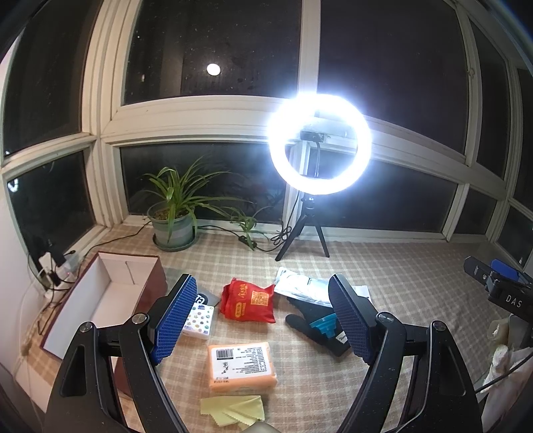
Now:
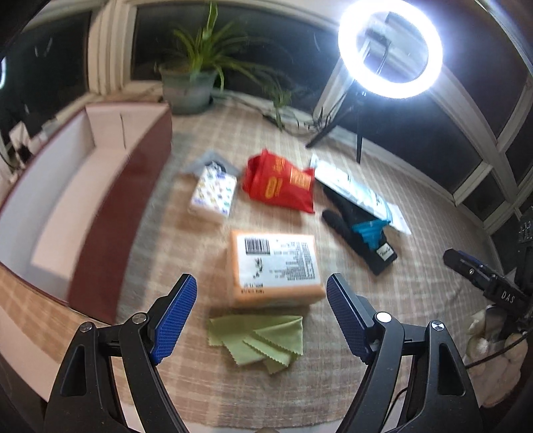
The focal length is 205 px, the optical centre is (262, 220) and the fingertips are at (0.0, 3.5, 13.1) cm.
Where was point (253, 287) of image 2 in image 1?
[221, 379]
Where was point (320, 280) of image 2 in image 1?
[271, 372]
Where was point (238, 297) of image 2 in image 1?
[212, 385]
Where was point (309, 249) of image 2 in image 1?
[262, 352]
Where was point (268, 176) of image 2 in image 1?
[235, 302]
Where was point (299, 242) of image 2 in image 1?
[255, 348]
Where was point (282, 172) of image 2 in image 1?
[245, 297]
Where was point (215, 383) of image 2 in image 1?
out of view
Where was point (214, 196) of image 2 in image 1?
[197, 322]
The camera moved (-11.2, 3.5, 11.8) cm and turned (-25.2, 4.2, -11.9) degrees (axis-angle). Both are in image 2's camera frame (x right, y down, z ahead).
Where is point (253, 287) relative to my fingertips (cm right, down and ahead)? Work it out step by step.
Same point in image 1: (221, 379)
Lens distortion: too large to triangulate
Depth ~ 19.7 cm
Right of the camera ~ -0.9 cm
Down from the camera ~ 6.7 cm
From the fingertips = (right, down, depth) - fingertips = (-0.9, 6.7, 19.7) - (0.0, 3.5, 13.1) = (-0.9, 3.2, 6.6) cm
Would the fingertips close on that exact spot? no
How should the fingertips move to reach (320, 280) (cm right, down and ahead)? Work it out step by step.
Same point in image 1: (271, 372)
Lens distortion: too large to triangulate
Depth ~ 22.2 cm
Right of the camera ~ 6.6 cm
Down from the camera ~ 6.9 cm
From the fingertips = (right, down, depth) - fingertips = (6.6, 6.9, 22.2) - (0.0, 3.5, 13.1) = (6.6, 3.4, 9.1) cm
Would the fingertips close on that exact spot? no
